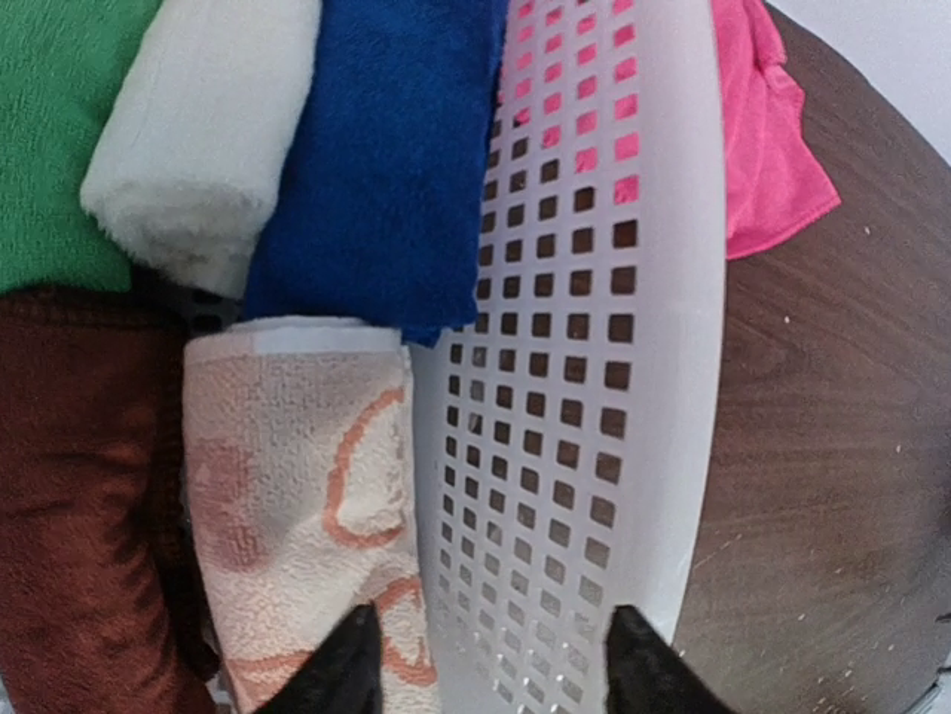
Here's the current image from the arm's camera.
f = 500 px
(1) Straight-line distance, gripper fingertips to the pink towel seen at x=780, y=189, in m? Roughly is fine. Tell me briefly.
Solution: roughly 0.25 meters
